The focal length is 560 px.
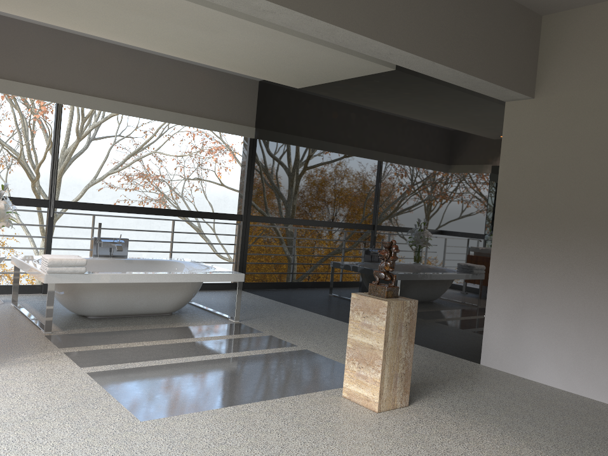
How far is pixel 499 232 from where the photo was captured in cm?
489

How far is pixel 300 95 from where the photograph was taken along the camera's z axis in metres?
7.22

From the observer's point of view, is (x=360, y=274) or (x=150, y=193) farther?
(x=150, y=193)

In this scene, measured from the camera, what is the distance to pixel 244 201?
8033 millimetres

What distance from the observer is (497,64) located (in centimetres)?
433

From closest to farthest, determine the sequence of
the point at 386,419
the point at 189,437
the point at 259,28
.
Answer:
1. the point at 189,437
2. the point at 386,419
3. the point at 259,28

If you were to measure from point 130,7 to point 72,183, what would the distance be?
3.92 m

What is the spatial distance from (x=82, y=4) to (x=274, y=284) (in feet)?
13.3

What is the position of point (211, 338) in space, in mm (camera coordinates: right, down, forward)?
(-823, 990, 5037)

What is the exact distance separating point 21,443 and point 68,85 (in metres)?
4.81

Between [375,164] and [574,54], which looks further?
[375,164]

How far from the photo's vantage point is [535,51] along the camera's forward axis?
15.3 ft

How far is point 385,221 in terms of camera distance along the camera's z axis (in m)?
5.95

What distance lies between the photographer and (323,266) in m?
6.70

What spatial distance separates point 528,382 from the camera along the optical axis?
4.51m

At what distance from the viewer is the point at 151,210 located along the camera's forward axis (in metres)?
7.20

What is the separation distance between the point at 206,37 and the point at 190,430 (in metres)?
3.77

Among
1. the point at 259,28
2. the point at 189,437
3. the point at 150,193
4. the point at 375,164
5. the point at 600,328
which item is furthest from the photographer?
the point at 150,193

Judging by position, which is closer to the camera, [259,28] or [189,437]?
[189,437]

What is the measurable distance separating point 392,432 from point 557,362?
1.94 meters

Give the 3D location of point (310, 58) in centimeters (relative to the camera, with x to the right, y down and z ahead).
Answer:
(7, -175, 581)

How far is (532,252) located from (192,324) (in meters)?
3.21

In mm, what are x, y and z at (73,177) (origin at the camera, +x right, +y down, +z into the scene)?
(-3275, -717, 7998)
